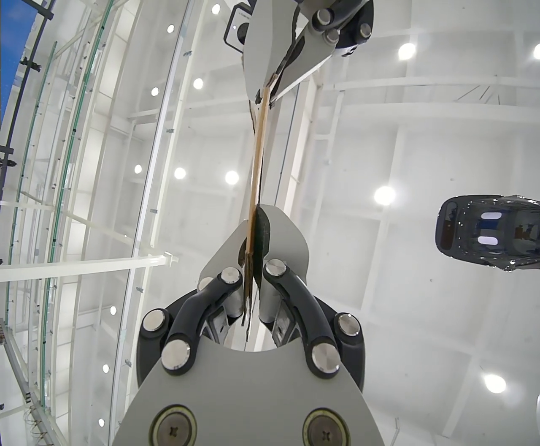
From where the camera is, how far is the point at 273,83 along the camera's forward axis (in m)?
0.120

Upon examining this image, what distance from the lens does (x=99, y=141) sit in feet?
14.641

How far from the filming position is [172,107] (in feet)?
13.918

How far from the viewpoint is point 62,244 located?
4392 millimetres

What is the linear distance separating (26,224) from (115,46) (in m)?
4.552

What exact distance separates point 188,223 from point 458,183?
4.517 m

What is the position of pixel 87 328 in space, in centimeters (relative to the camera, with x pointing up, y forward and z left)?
(-263.7, 478.2, 402.9)

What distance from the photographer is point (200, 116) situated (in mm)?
4068

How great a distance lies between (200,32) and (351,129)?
3600 millimetres

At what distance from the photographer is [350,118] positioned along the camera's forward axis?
310.6 cm

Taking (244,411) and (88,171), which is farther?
(88,171)

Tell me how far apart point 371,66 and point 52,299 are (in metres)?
7.504

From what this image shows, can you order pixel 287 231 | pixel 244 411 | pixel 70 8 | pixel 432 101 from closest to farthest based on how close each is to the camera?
pixel 244 411 < pixel 287 231 < pixel 432 101 < pixel 70 8

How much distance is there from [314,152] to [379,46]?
5.708 feet

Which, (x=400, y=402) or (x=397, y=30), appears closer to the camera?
(x=397, y=30)

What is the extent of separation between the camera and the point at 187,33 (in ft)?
13.199

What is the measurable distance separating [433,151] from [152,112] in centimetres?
520.9

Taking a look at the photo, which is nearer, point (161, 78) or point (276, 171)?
point (276, 171)

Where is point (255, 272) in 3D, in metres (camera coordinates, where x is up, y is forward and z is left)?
(-0.030, 0.113, 0.001)

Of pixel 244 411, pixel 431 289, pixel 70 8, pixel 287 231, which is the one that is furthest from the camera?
pixel 70 8

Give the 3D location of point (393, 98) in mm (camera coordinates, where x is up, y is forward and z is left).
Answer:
(1679, 2669, -1937)

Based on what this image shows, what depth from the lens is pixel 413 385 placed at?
2997 millimetres

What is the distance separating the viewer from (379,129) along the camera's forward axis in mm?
2917
